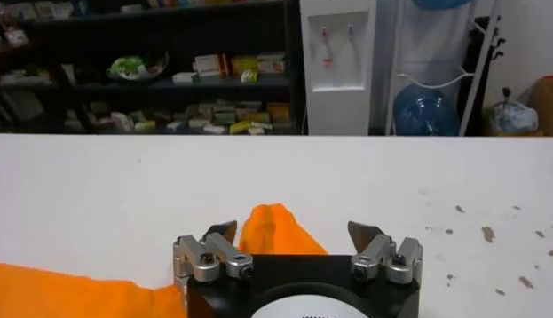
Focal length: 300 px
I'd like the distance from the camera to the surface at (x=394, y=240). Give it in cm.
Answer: 24.6 centimetres.
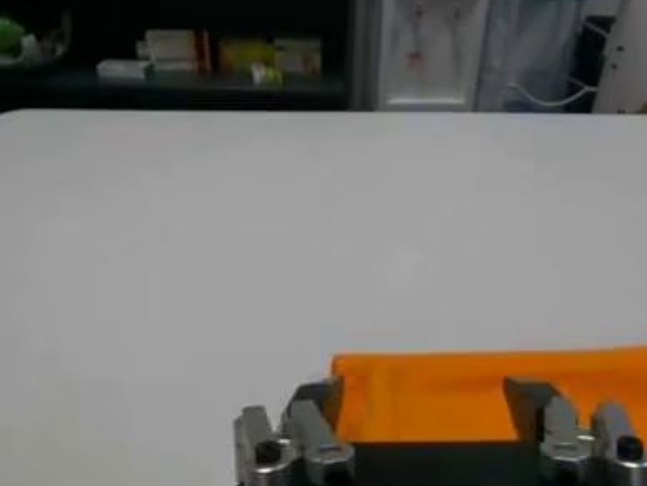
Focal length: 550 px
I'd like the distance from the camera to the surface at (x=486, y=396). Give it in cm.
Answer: 28.3 centimetres.
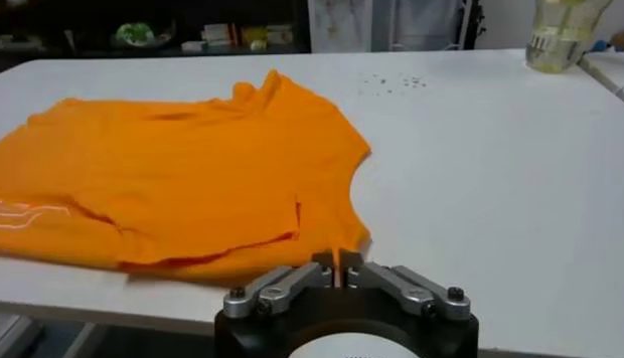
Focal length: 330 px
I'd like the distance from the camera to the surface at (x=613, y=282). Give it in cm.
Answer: 24.8 centimetres.
